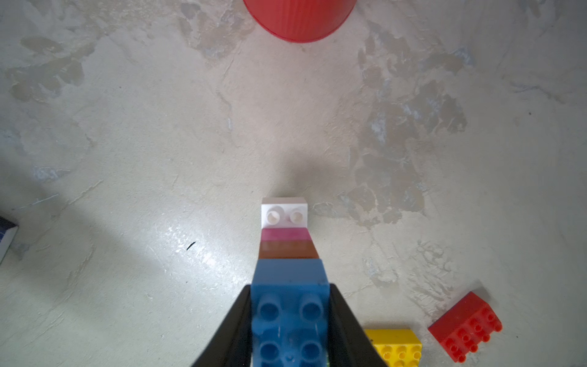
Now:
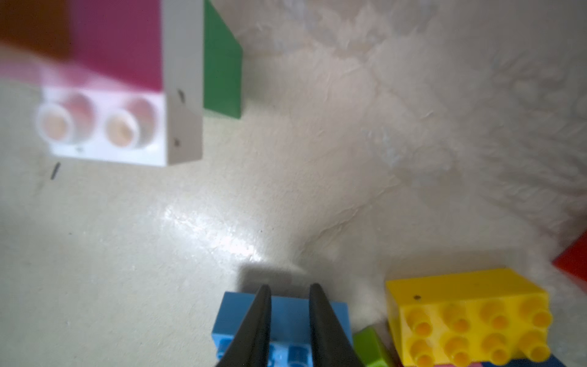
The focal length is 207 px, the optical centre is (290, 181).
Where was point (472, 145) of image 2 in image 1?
[405, 273]
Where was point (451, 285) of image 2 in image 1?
[386, 336]
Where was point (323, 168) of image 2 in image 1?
[340, 271]
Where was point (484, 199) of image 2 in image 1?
[406, 297]
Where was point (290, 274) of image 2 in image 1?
hidden
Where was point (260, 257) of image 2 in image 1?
hidden
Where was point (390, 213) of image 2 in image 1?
[366, 297]
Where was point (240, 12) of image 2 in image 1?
[320, 195]
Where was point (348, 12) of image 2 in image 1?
[366, 208]
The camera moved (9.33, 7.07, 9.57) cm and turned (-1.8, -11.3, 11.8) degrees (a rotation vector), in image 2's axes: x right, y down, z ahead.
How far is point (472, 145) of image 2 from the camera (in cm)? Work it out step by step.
Match in image 1: (405, 273)
Lens distortion: small, but non-square pixels can throw off triangulation
Estimated depth ≈ 10.1 cm
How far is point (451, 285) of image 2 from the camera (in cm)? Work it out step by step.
Match in image 1: (386, 336)
Lens distortion: small, but non-square pixels can throw off triangulation
Estimated depth ≈ 10.3 cm
